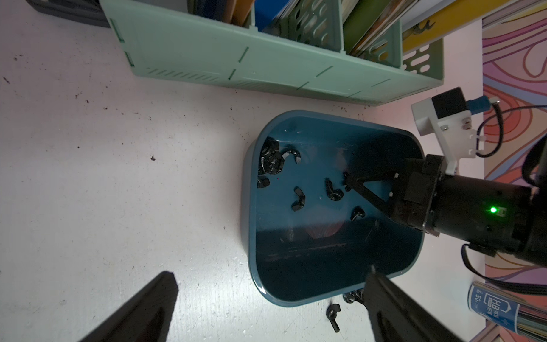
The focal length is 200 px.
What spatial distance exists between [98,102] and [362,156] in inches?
12.33

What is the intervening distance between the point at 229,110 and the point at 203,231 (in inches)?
4.84

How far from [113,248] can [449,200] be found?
1.031ft

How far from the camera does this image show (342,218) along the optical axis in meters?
0.286

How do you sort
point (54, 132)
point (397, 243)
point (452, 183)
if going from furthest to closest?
point (397, 243) → point (452, 183) → point (54, 132)

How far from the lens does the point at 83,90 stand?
16.1 centimetres

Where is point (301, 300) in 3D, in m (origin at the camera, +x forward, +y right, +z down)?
(0.182, 0.025, 0.111)

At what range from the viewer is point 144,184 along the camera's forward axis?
181 millimetres

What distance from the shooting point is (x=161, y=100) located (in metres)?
0.186

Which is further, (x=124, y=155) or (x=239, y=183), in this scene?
(x=239, y=183)

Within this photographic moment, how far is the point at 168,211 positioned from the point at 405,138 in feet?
0.931

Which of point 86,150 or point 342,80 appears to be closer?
point 86,150

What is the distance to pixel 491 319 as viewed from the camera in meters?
0.429

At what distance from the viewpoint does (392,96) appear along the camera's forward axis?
0.274 meters

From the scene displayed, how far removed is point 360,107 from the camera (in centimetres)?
30.1

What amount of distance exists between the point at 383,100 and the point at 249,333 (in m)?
0.330

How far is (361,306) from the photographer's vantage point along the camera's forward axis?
0.309 metres

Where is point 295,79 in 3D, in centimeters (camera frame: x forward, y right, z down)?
(20.2, 2.2, -8.7)

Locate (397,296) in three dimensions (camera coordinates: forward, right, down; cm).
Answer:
(7.6, 4.7, 4.4)

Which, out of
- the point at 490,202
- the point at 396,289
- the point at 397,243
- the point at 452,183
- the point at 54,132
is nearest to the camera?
the point at 396,289

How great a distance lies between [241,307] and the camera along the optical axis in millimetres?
224

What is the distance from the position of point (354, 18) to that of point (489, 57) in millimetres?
579
